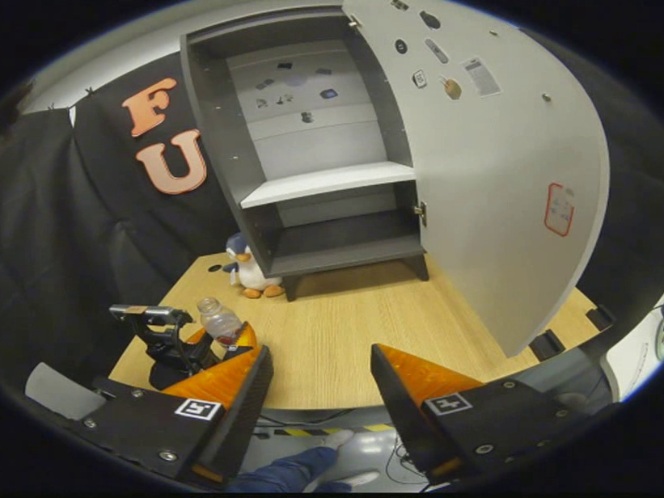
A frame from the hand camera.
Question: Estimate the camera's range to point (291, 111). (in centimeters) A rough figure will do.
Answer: 73

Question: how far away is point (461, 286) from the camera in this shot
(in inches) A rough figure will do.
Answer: 17

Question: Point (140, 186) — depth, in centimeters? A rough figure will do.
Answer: 92

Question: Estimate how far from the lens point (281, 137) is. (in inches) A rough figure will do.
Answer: 31

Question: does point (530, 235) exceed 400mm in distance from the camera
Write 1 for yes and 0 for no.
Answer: 0

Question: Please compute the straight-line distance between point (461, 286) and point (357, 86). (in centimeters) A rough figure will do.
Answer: 76

